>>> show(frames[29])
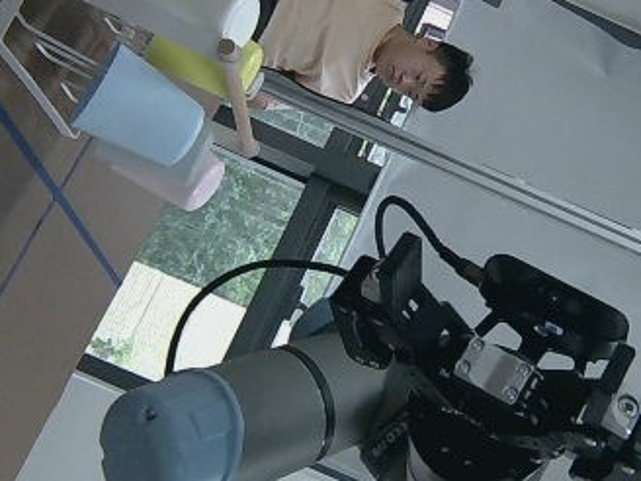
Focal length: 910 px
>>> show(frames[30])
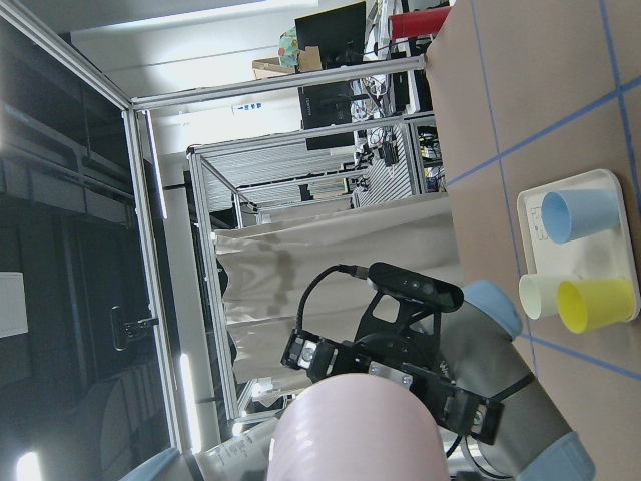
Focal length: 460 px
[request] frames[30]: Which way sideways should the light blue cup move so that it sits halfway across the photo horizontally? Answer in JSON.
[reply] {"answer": "left"}
